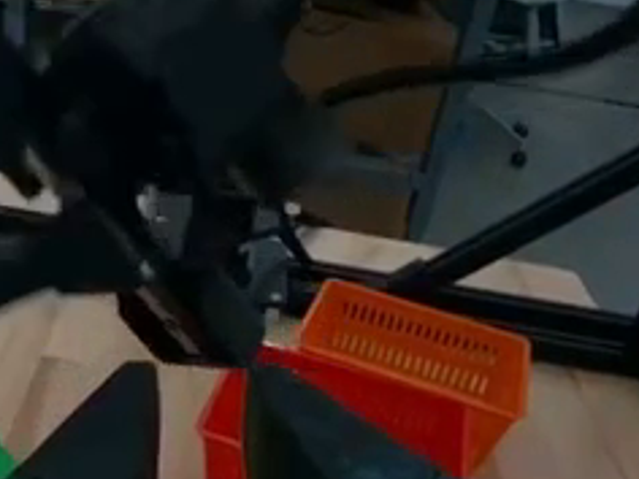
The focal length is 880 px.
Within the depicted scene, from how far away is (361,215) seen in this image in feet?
8.395

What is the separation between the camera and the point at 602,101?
4661mm

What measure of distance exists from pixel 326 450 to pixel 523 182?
3466 millimetres

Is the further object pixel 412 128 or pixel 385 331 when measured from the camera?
pixel 412 128

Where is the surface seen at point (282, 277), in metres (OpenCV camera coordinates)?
(-0.033, 0.032, 0.762)

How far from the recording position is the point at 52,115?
0.266 m

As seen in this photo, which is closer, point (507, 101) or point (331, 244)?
point (331, 244)

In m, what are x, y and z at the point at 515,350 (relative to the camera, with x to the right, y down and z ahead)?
(0.137, 0.080, 0.673)

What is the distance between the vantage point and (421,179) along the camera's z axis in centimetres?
256.1

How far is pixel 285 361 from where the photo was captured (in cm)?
58.5

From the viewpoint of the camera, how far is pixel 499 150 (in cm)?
375.3

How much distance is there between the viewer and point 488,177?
3.444m

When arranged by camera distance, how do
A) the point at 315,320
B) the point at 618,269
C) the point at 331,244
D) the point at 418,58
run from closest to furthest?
the point at 315,320 → the point at 331,244 → the point at 418,58 → the point at 618,269

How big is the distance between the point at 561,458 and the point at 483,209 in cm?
253.5

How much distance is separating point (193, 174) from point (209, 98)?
1.04 inches

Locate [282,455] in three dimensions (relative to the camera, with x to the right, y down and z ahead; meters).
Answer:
(-0.004, 0.021, 0.088)

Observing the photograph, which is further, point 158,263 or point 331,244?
point 331,244

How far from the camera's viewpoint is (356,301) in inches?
27.60

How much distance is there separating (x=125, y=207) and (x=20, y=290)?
0.140 feet

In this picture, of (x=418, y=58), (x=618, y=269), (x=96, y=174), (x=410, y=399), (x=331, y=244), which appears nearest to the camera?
(x=96, y=174)

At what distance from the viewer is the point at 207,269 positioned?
0.940 ft

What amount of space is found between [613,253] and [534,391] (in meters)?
2.676

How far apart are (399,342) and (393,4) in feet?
6.823
